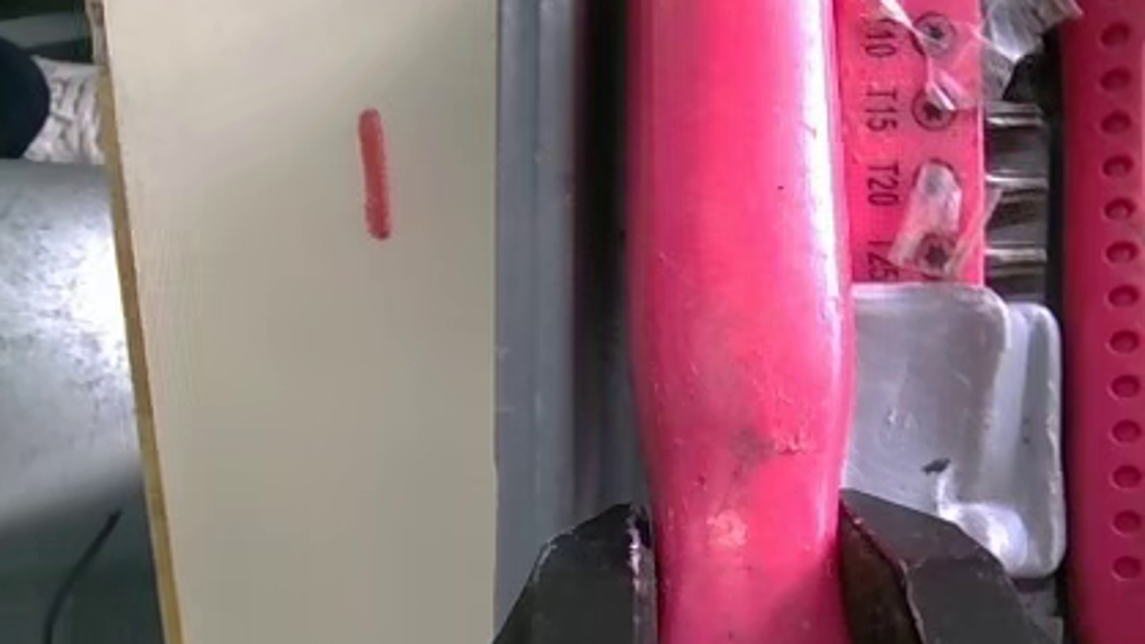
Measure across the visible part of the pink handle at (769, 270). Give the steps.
Physical span ≈ 1.9 cm
Endpoints: (629, 274), (851, 269)
Apparent span = √((851 − 629)² + (274 − 269)²) = 222 px
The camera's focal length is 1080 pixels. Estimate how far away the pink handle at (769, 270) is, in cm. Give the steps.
Distance from the camera = focal length × physical span ÷ apparent span = 1080 × 1.9 ÷ 222 = 9.2 cm
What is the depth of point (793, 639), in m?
0.086
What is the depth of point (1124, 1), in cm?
11.1
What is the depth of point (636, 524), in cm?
8.9
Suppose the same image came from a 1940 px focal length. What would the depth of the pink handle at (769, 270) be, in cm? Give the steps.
Distance from the camera = focal length × physical span ÷ apparent span = 1940 × 1.9 ÷ 222 = 16.6 cm
